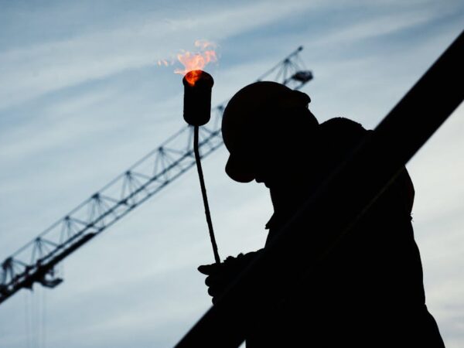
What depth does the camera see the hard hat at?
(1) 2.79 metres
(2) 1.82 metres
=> (1) 2.79 metres
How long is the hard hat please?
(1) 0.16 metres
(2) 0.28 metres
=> (2) 0.28 metres
